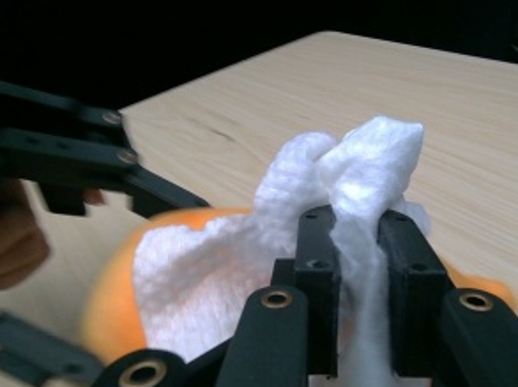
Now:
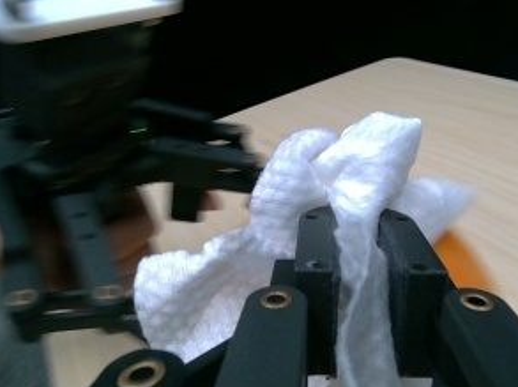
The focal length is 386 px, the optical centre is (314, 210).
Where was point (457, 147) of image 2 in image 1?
[380, 115]
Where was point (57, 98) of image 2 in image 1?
out of view
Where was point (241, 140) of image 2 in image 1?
moved
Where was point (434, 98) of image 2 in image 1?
[362, 69]
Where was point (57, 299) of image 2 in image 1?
moved
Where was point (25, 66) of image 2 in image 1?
out of view
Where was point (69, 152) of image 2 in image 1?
out of view
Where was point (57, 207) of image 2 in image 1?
out of view
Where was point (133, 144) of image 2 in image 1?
moved
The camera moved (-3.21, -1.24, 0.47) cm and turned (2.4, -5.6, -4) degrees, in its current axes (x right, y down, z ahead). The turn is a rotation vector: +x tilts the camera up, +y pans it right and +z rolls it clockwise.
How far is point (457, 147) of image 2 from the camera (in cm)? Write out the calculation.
Same point in image 1: (380, 115)
Lens distortion: small
Corrected for the turn = (380, 115) rotated by (-2.4, 5.6, 4) degrees = (425, 136)
Disparity in x = 425 − 457 = -32 px
Pixels from centre = 425 − 314 = 111 px
Depth = (focal length × move right − pixels from centre × move ahead) ÷ disparity = (386 × (-3.21) − 111 × 0.47) ÷ (-32) = (-1239.06 − 52.17) ÷ (-32) = -1291.23 ÷ (-32) = 40.4 cm
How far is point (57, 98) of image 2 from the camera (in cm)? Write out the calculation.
Same point in image 1: out of view, so can't triangulate
Estimated depth ≈ 13.8 cm
